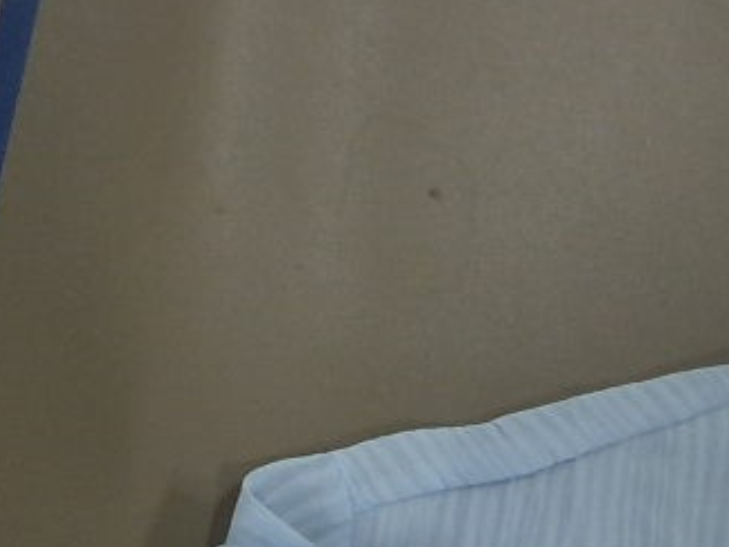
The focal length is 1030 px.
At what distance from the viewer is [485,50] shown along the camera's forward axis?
306 millimetres

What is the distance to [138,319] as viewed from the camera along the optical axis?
25.4 centimetres

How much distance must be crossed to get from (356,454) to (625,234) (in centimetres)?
10.4

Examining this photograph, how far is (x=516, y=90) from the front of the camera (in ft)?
1.003

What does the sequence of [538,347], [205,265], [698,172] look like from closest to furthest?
1. [205,265]
2. [538,347]
3. [698,172]

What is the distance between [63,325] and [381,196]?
9.2cm

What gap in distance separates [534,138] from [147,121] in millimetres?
111

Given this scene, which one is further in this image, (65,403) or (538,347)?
(538,347)

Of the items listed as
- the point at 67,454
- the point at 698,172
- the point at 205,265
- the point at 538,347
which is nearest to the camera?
the point at 67,454

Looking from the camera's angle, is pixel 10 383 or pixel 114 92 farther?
pixel 114 92

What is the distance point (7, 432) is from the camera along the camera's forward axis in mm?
237

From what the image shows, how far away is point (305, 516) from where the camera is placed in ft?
0.829

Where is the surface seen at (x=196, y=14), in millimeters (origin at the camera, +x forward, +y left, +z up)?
(281, 46, 72)

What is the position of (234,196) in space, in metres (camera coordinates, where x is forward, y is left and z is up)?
(0.270, 0.034, 0.020)

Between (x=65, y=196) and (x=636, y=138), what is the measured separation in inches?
6.55

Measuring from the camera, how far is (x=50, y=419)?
0.241 m

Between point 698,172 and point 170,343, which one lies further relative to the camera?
point 698,172

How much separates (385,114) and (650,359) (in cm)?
9.9

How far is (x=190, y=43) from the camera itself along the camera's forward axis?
0.278 metres

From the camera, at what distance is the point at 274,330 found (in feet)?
0.867

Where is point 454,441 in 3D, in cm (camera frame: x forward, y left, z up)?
(27.0, -2.3, -4.3)

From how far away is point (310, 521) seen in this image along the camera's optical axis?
0.253 m

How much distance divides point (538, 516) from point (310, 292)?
3.20 inches
